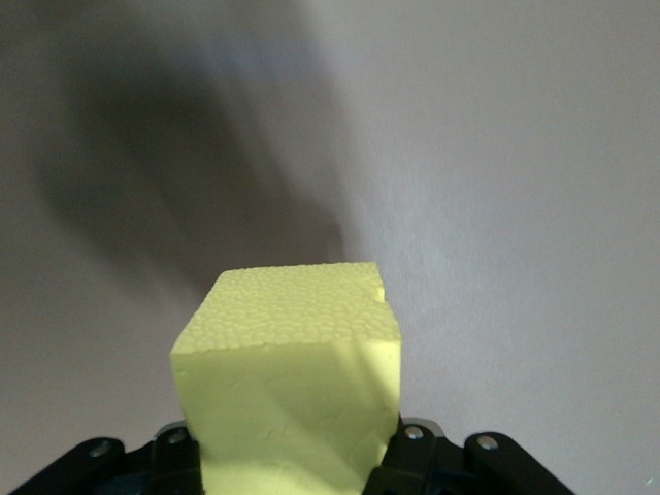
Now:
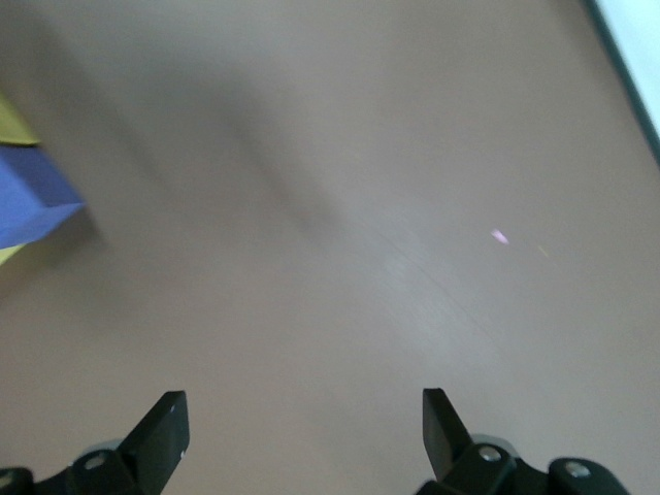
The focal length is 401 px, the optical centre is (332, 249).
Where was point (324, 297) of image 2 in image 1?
[474, 63]
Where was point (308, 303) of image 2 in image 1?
[442, 69]
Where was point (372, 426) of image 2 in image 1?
[491, 345]
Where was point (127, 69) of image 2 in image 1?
out of view
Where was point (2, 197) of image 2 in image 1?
out of view
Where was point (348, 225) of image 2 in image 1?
out of view
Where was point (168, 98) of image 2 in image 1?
out of view
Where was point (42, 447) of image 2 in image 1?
out of view
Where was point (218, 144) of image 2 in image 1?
out of view
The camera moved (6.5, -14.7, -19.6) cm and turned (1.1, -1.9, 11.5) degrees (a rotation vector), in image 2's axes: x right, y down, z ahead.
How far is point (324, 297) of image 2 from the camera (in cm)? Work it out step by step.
In image 1: (474, 63)
Lens distortion: small
Corrected for the turn = (474, 63) rotated by (-1.1, 1.9, -11.5) degrees = (448, 44)
Parallax in y = 44 − 297 = -253 px
Pixels from centre = 44 − 249 = -205 px
Depth = (focal length × move down − pixels from centre × move ahead) / parallax = (401 × (-14.7) − (-205) × (-19.6)) / (-253) = (-5894.7 − 4018) / (-253) = -9912.7 / (-253) = 39.2 cm
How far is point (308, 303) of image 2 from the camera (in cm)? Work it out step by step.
In image 1: (442, 69)
Lens distortion: small
Corrected for the turn = (442, 69) rotated by (-1.1, 1.9, -11.5) degrees = (418, 57)
Parallax in y = 57 − 303 = -246 px
Pixels from centre = 57 − 249 = -192 px
Depth = (focal length × move down − pixels from centre × move ahead) / parallax = (401 × (-14.7) − (-192) × (-19.6)) / (-246) = (-5894.7 − 3763.2) / (-246) = -9657.9 / (-246) = 39.3 cm
